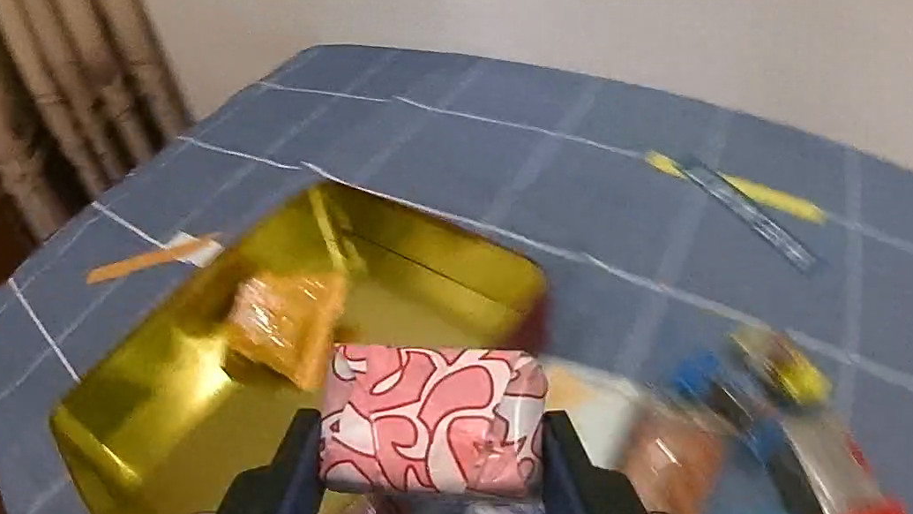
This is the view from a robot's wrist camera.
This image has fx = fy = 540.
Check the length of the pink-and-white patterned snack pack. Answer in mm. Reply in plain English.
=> around 49 mm
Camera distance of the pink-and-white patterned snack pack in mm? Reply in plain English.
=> 116 mm, roughly.
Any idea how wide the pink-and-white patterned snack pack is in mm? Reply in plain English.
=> Maybe 32 mm.
